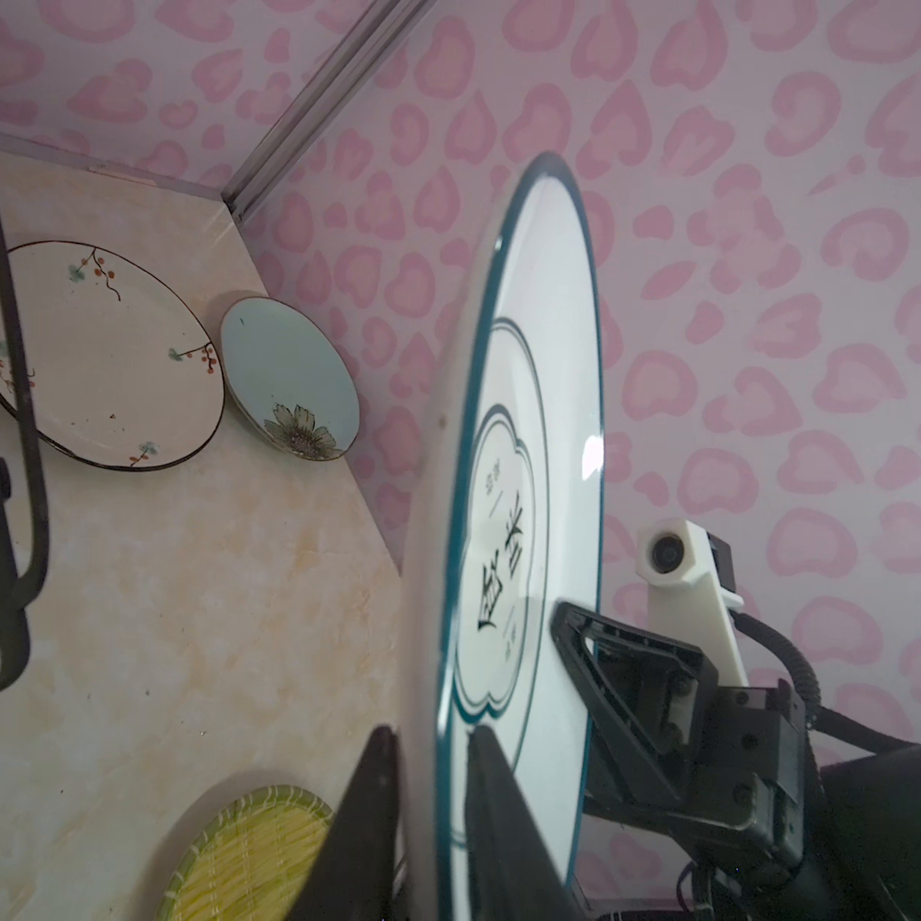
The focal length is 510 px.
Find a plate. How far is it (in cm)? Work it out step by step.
Pixel: (122, 353)
Opposite edges: (105, 249), (137, 470)
Size in the image = √((137 − 105)² + (470 − 249)²) = 223 px
Physical size ≈ 19.8 cm
Distance from the camera = focal length × physical size ÷ size in the image = 510 × 19.8 ÷ 223 = 45.3 cm
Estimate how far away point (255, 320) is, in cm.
59.9
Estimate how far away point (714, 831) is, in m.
0.192
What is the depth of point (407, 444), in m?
0.684
